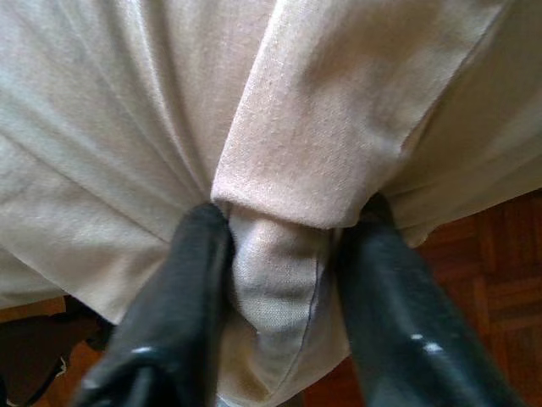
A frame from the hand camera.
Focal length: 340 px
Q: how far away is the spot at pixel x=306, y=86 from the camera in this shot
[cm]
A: 6.0 centimetres or so.
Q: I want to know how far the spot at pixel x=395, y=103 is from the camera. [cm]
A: That's 6.3 centimetres.
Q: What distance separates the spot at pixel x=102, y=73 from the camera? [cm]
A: It's roughly 7.5 centimetres from the lens.
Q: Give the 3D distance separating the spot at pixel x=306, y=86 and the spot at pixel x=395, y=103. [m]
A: Estimated: 0.018 metres.
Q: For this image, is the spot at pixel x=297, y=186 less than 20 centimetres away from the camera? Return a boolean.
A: True
